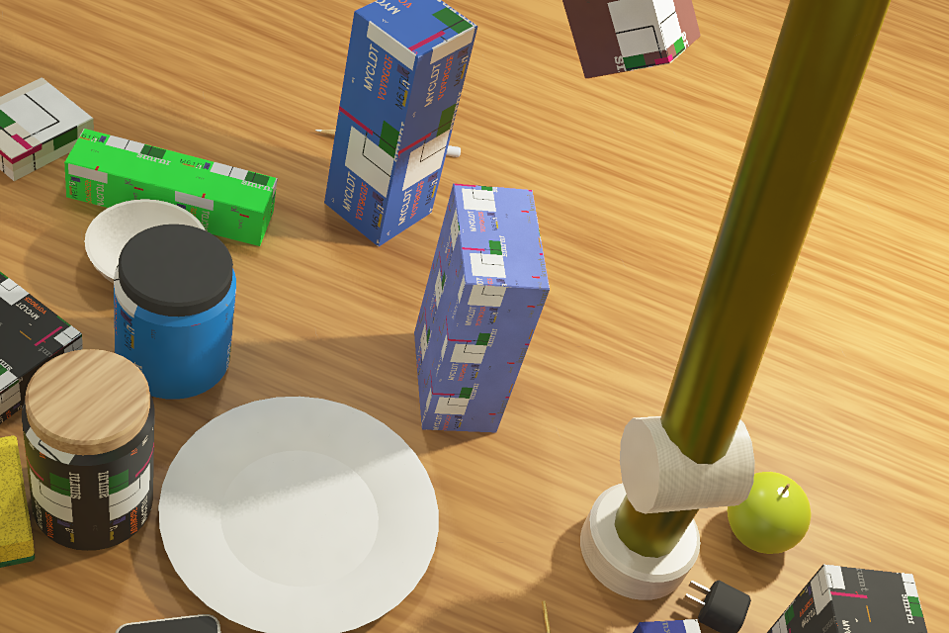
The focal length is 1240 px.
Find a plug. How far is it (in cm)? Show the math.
Location: (721, 606)
Edge pixels: (706, 624), (726, 583)
Size in pixels = sqrt((726 - 706)^2 + (624 - 583)^2) = 46 px
Physical size ≈ 3.3 cm
Depth = focal length * physical size / size in pixels = 1240 * 3.3 / 46 = 89.0 cm
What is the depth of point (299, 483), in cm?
92.1
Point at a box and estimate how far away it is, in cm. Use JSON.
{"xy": [478, 308], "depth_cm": 87.2}
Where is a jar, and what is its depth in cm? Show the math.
Location: (175, 309)
Edge pixels: (174, 224), (174, 399)
Size in pixels = 399 - 224 = 175 px
Physical size ≈ 13.3 cm
Depth = focal length * physical size / size in pixels = 1240 * 13.3 / 175 = 94.2 cm
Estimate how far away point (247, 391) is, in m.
0.970
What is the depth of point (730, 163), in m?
1.278
